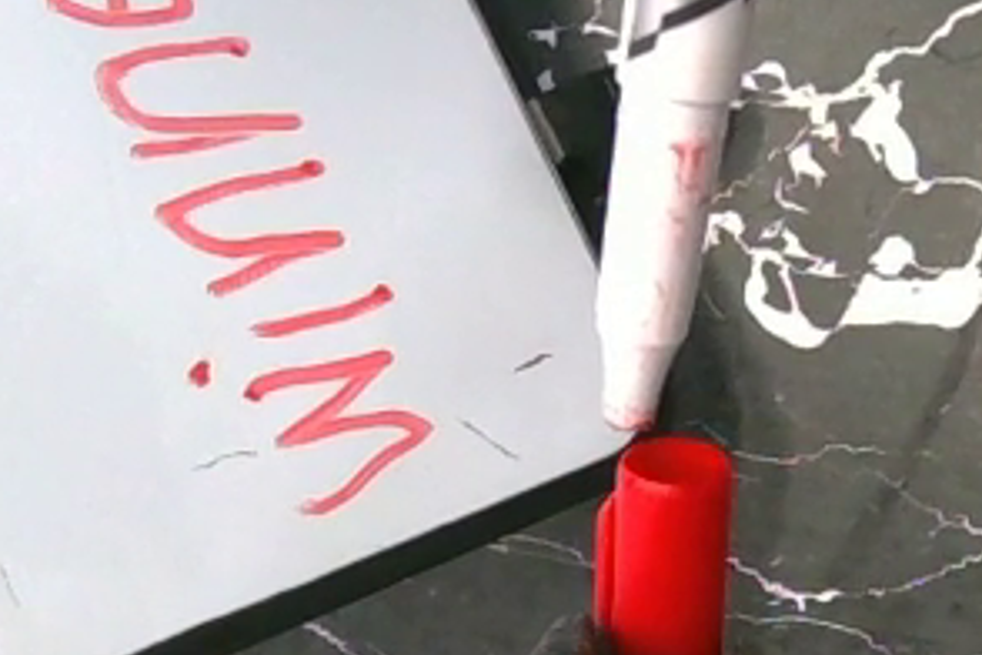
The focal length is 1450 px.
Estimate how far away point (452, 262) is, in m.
0.26
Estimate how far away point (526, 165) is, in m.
0.27
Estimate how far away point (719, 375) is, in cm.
29.4
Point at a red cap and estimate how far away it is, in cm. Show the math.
Location: (663, 623)
Edge pixels: (604, 637), (724, 643)
Size in pixels = sqrt((724 - 604)^2 + (643 - 637)^2) = 120 px
Physical size: about 1.1 cm
Depth = focal length * physical size / size in pixels = 1450 * 1.1 / 120 = 13.3 cm
